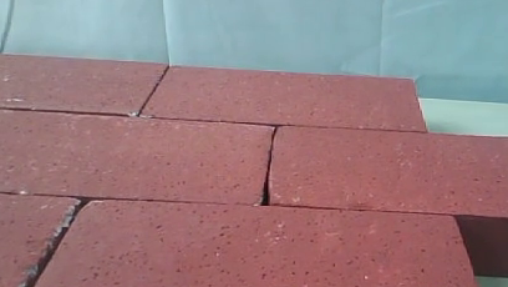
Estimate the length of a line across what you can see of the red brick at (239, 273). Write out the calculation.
True size: about 23.6 cm
Endpoints: (49, 265), (474, 284)
Apparent size = sqrt((474 - 49)^2 + (284 - 265)^2) = 425 px
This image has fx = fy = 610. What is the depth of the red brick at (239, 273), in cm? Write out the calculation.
Distance from the camera = focal length * true size / apparent size = 610 * 23.6 / 425 = 33.9 cm
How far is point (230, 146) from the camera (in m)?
0.461
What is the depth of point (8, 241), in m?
0.354
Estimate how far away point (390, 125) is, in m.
0.515
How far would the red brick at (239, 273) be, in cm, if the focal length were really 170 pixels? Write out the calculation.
Distance from the camera = focal length * true size / apparent size = 170 * 23.6 / 425 = 9.4 cm
